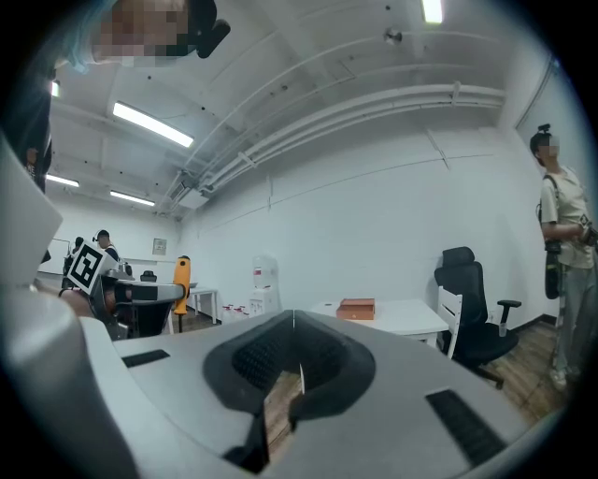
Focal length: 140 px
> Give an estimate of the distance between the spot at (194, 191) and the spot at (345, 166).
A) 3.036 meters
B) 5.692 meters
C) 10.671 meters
A)
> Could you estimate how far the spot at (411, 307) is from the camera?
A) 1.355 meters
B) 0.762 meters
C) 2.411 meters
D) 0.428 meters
B)
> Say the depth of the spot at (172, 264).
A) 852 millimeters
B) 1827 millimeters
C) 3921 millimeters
C)
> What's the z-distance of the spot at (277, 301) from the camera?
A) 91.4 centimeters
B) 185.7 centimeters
B)
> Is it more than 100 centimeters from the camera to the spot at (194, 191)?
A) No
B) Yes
B)
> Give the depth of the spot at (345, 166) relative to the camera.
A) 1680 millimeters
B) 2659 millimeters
A)
